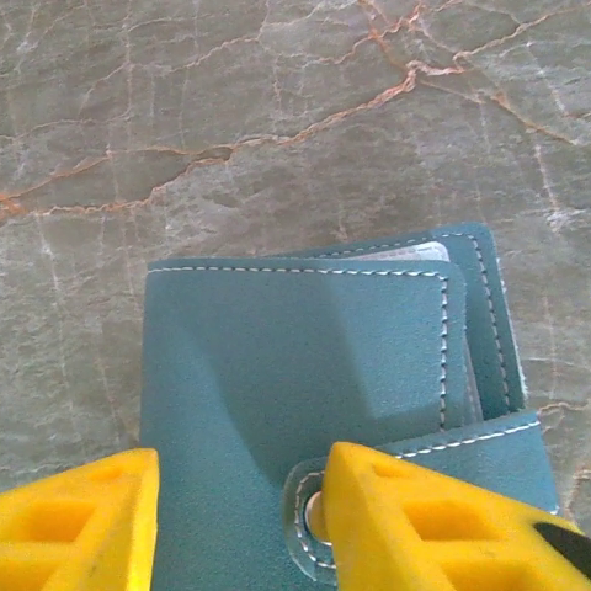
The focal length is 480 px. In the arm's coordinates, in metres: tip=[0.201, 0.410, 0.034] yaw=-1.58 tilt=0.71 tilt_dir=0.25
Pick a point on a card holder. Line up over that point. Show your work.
Card holder: at (289, 358)
Spot straight below the gripper: (247, 472)
Gap right in the picture ~ 0.009 m
Gap up in the picture ~ 0.022 m
Picture right, in the arm's axes = (cos(yaw), sin(yaw)) = (cos(-1.58), sin(-1.58)) = (-0.009, -1.000)
Picture up, in the arm's axes = (-sin(yaw), cos(yaw)) = (1.000, -0.009)
Move = gap right * picture right + gap up * picture up = 0.009 * (-0.009, -1.000) + 0.022 * (1.000, -0.009) = (0.022, -0.009) m
Goal = tip + move = (0.201, 0.410) + (0.022, -0.009) = (0.223, 0.401) m
Distance to move = sqrt(0.022**2 + (-0.009)**2) = 0.024 m
Lined up to begin with (within 0.02 m)? 0.024 >= 0.02, so no
